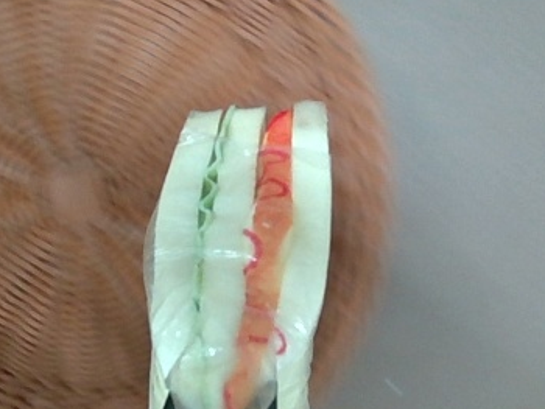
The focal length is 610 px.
The camera is separated from the spot at [471, 66] by 29.7 centimetres.
The range from the camera to the spot at [2, 302] is 30.9 centimetres.
Along the camera's viewing axis, the spot at [377, 187] is 25.3 centimetres out.
